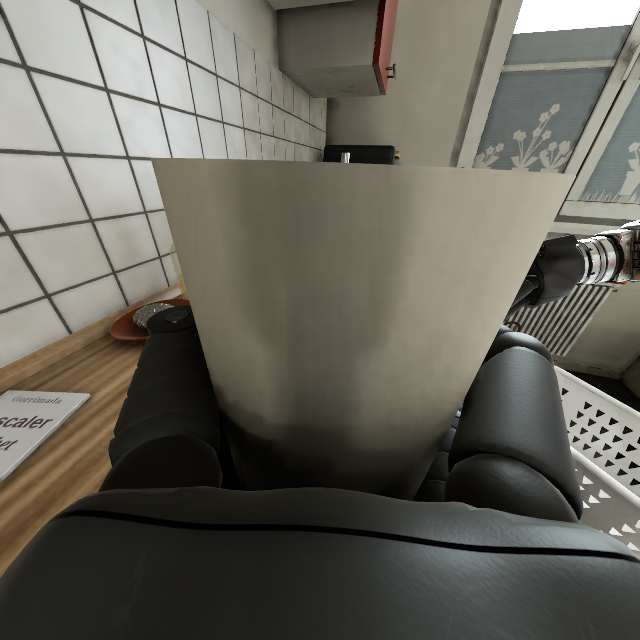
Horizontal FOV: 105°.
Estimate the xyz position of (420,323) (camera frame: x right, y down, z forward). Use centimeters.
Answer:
(1.3, 0.0, 3.0)

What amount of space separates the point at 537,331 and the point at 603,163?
96.6cm

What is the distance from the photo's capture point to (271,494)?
37mm

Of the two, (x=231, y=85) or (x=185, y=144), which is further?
(x=231, y=85)

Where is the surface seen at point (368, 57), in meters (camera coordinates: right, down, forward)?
(0.158, -0.856, 0.795)

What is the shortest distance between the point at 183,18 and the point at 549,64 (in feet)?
5.543

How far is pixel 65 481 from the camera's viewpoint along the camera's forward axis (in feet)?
0.791

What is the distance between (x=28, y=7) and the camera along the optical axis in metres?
0.306

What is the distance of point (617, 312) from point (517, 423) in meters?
2.338

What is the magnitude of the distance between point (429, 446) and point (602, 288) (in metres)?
2.047

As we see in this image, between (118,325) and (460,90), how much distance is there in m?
1.780

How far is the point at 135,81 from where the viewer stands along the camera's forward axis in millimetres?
436

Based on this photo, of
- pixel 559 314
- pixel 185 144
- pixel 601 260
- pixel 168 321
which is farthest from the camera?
pixel 559 314

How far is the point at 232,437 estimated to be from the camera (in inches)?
2.41

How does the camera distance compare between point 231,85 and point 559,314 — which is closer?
point 231,85

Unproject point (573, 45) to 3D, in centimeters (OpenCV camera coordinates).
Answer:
(120.0, -130.0, 115.4)

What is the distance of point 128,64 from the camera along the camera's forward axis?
421 millimetres

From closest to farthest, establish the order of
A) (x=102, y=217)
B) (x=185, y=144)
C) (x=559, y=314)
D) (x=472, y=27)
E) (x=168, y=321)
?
1. (x=168, y=321)
2. (x=102, y=217)
3. (x=185, y=144)
4. (x=472, y=27)
5. (x=559, y=314)

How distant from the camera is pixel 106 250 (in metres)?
0.439

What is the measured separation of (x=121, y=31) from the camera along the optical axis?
0.403m

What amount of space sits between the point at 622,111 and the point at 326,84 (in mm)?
1471

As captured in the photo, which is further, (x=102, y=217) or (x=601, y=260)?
(x=102, y=217)

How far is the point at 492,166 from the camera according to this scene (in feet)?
4.752
